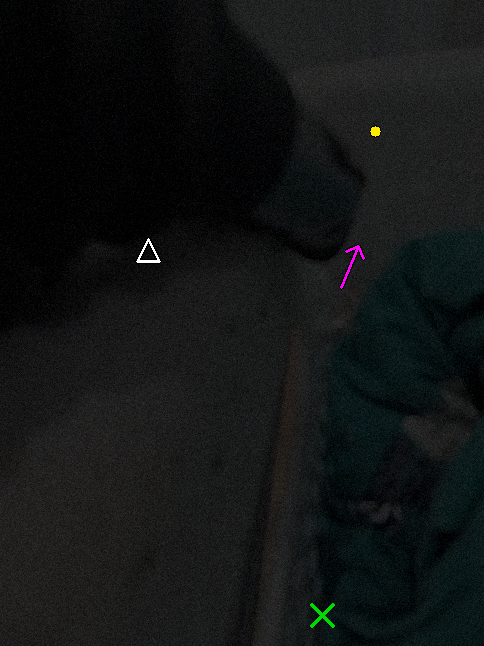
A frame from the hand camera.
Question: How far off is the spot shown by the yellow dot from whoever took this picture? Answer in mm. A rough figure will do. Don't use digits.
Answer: one hundred thirty-seven millimetres

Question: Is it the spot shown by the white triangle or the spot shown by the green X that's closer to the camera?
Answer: the spot shown by the white triangle

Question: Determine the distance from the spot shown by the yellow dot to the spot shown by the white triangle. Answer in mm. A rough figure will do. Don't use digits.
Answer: one hundred two millimetres

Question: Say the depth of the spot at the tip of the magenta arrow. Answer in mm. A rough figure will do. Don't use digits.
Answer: one hundred fifty-two millimetres

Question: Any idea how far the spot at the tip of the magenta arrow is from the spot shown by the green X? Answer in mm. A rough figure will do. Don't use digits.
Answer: one hundred eighteen millimetres

